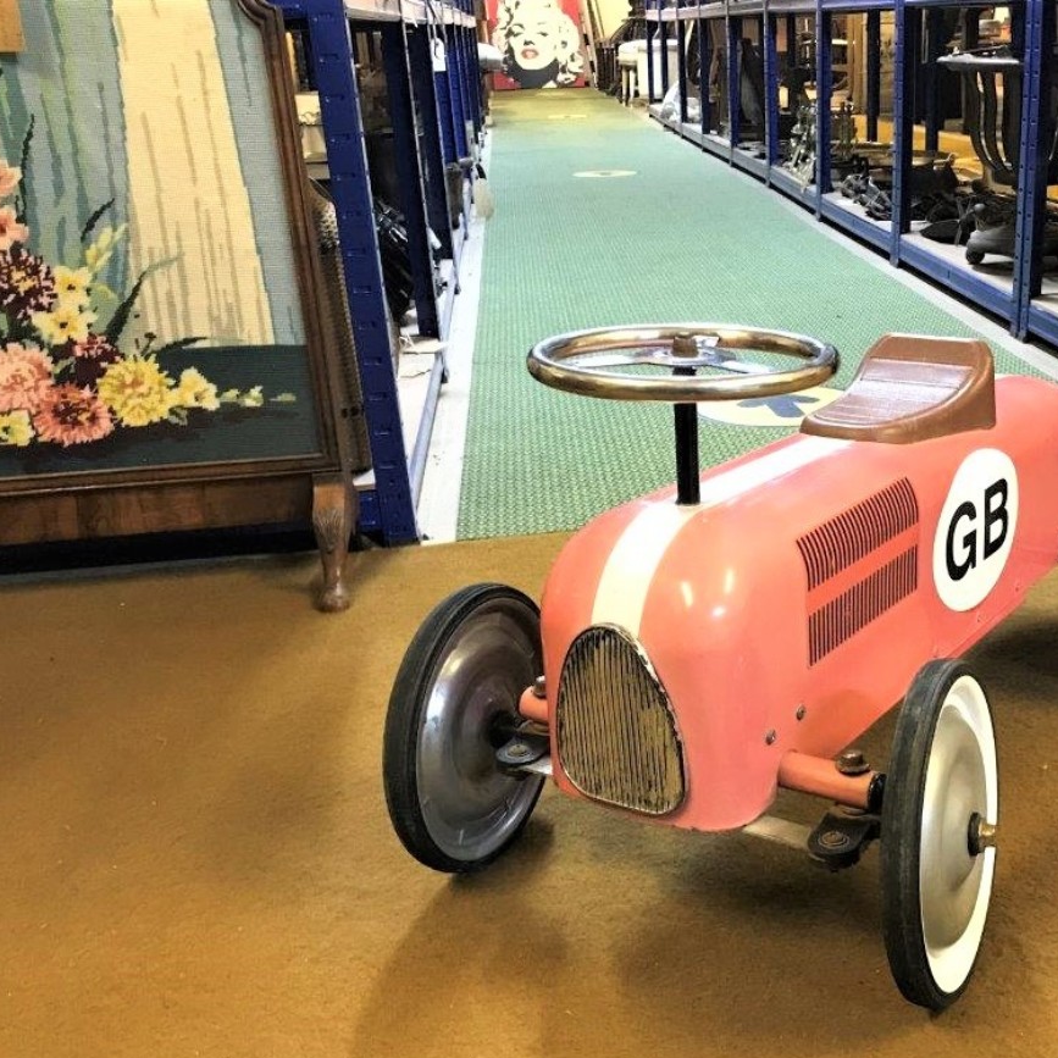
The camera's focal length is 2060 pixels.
Seen from the camera, the black rubber tire near (910, 834) lies at a depth of 3.9 feet.
In the real scene, the white wheel hub near (952, 834) and the pink chassis frame near (765, 594) are separated by 0.6 feet, point to point.
The camera depth at the pink chassis frame near (765, 594) is 4.2 feet.
